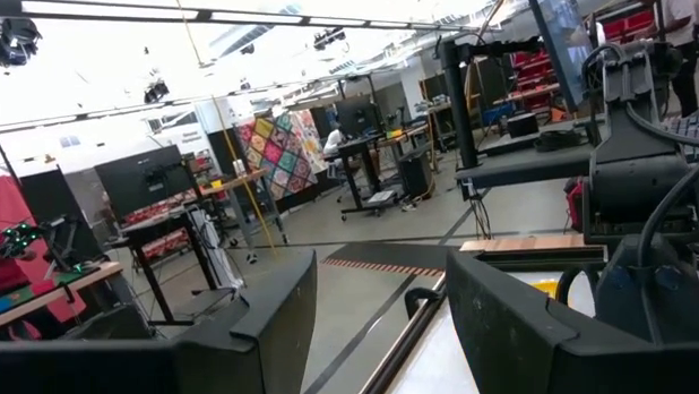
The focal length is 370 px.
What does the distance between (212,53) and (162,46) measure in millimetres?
634

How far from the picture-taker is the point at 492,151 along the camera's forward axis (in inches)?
48.06

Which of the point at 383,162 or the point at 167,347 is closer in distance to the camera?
the point at 167,347

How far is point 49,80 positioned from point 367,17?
3.787m

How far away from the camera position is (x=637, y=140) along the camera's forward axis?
30.6 cm

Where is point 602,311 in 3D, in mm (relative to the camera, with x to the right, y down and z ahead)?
(173, 79, 248)

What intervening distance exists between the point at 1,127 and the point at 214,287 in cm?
289.7

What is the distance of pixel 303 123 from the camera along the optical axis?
6259 mm

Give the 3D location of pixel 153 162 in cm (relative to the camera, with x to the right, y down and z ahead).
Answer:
(-151.9, -26.6, 282.4)

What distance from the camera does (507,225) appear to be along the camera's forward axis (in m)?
3.041

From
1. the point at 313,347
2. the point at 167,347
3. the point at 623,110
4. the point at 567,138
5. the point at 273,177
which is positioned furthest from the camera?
the point at 273,177

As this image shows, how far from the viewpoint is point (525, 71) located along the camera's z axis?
502.7 cm

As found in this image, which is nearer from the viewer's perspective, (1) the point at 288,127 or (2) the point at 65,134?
(2) the point at 65,134

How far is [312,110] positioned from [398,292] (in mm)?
4265

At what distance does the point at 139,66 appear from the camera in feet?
15.229

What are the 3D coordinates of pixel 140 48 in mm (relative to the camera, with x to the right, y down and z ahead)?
(-2588, -1844, 4528)

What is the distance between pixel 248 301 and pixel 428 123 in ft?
17.208

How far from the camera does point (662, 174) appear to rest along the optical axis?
0.916ft

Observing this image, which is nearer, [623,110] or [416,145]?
[623,110]

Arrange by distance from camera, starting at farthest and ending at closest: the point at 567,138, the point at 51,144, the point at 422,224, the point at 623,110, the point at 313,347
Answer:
1. the point at 51,144
2. the point at 422,224
3. the point at 313,347
4. the point at 567,138
5. the point at 623,110

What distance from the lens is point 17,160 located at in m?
3.969

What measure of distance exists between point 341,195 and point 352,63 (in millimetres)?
2045

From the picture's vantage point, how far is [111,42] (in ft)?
13.883
